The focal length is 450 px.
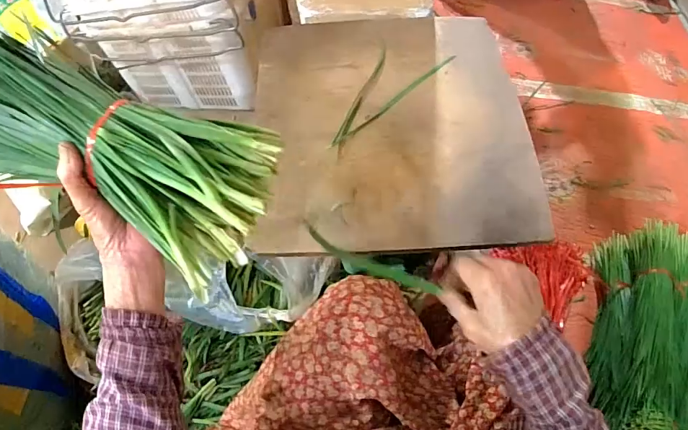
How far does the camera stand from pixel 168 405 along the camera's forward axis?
1.128 feet

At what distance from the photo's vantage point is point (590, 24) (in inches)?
50.93

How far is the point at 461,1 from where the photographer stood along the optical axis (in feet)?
4.52

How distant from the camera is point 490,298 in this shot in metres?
0.36

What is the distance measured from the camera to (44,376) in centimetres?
63.4

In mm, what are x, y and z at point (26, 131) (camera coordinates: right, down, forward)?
(-248, -63, 280)

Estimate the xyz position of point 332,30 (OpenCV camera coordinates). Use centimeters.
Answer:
(-1.0, -32.1, 73.8)

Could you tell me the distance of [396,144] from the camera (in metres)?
0.63

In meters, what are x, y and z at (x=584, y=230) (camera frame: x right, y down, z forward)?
(0.575, 0.052, 0.937)

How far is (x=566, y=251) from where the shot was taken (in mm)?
890

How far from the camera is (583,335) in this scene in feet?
2.76

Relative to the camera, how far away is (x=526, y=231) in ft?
1.89

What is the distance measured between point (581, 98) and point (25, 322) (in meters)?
1.45

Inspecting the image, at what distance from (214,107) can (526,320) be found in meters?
1.05

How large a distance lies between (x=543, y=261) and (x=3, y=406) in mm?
1010
